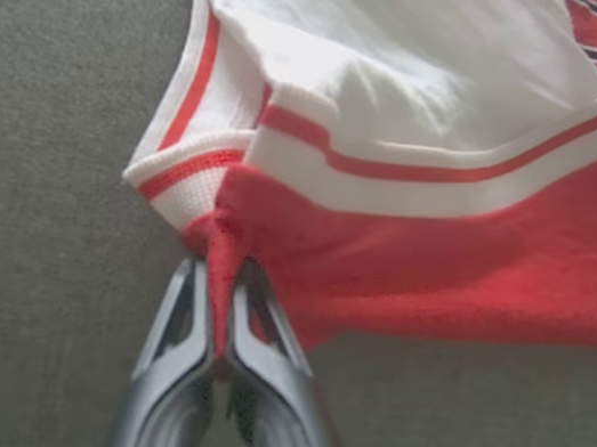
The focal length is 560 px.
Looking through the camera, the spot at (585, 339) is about 18 cm away.
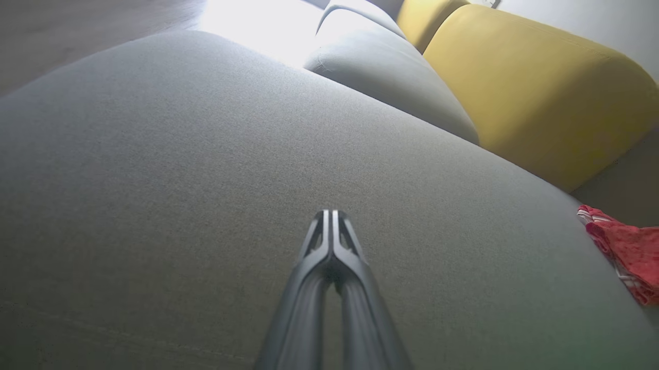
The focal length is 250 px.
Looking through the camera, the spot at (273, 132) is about 27 cm away.
